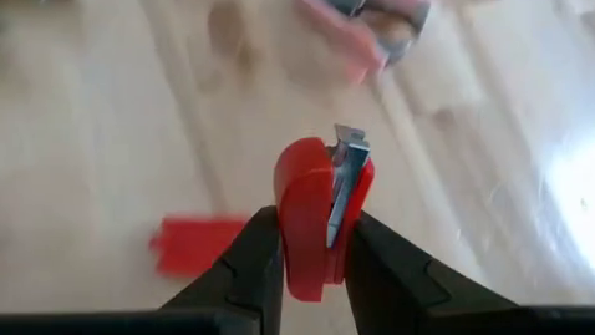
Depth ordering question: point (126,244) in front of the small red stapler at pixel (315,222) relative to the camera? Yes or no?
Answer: no
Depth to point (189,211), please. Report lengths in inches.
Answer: Looks like 6 inches.
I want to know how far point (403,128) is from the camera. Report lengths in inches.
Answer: Roughly 7 inches from the viewpoint.
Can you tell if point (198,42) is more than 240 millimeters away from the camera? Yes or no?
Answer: no
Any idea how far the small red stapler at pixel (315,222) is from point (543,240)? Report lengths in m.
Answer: Looks like 0.14 meters.
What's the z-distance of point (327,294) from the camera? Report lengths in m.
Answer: It's about 0.15 meters away.
